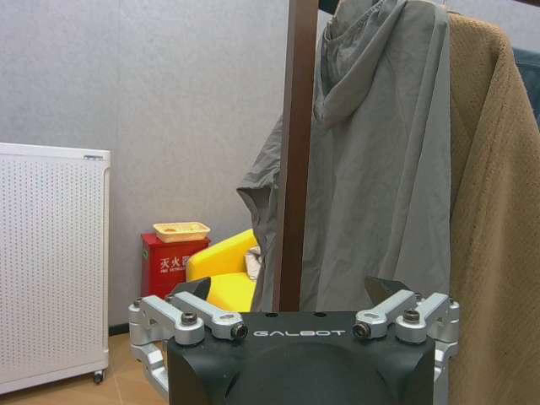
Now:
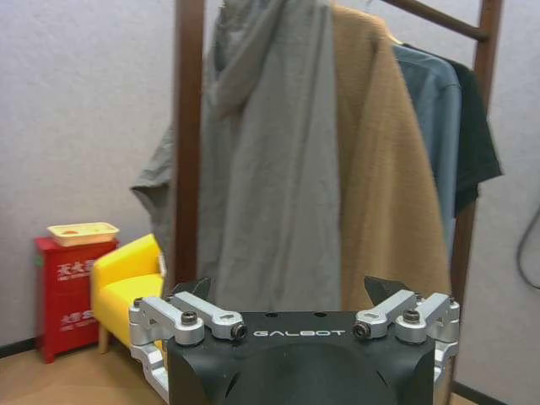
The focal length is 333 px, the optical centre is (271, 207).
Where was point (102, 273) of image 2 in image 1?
[196, 268]
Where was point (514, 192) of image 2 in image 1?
out of view
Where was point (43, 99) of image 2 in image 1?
[152, 112]
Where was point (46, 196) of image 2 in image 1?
[152, 197]
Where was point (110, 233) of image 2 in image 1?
[203, 232]
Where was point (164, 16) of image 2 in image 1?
[254, 30]
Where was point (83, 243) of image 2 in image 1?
[180, 240]
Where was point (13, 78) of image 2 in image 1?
[131, 95]
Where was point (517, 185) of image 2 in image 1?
out of view
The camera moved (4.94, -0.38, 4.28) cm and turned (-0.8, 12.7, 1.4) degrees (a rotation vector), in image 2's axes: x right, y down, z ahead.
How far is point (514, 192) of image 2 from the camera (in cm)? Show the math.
In image 1: out of view, so can't triangulate
Estimated depth: about 143.5 cm
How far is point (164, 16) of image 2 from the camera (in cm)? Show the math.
In image 1: (254, 30)
Lens distortion: small
Corrected for the turn = (254, 30) rotated by (0.8, -12.7, -1.4) degrees = (173, 18)
Shift in x = 173 - 164 = 9 px, too small to triangulate
Estimated depth: about 202.9 cm
